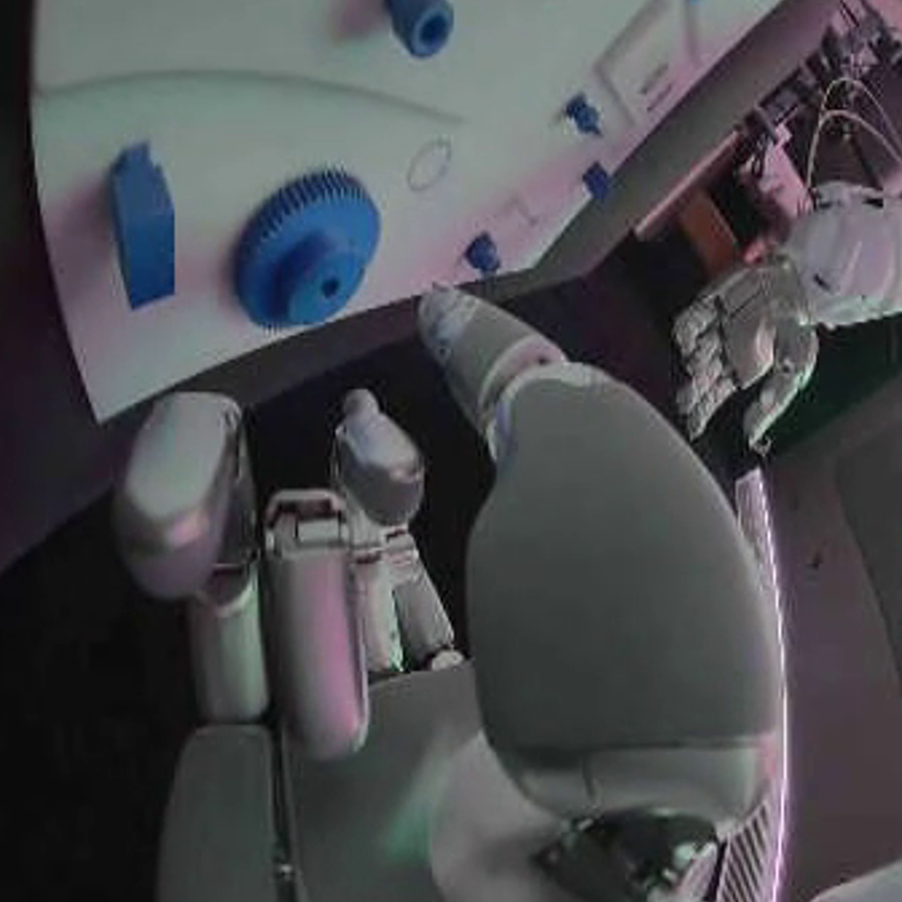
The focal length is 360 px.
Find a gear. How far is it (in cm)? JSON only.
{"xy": [310, 251], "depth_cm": 11.3}
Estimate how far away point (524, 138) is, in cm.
16.5
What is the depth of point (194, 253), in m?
0.09
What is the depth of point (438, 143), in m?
0.13
